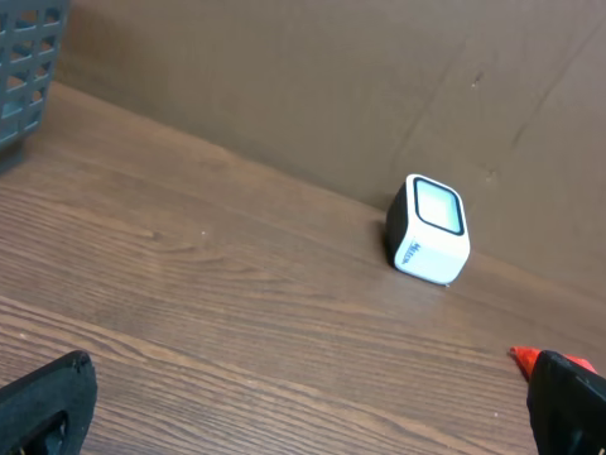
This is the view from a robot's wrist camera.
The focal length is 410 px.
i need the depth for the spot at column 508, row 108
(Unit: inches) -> 22.3 inches
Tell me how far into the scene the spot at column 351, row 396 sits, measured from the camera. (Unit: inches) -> 12.4 inches
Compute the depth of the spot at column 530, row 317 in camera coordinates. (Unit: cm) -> 54.6 centimeters
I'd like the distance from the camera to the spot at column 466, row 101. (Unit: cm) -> 56.6 centimeters
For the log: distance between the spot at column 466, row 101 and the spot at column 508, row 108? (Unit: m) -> 0.060 meters
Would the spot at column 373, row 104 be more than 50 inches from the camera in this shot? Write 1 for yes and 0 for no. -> 0
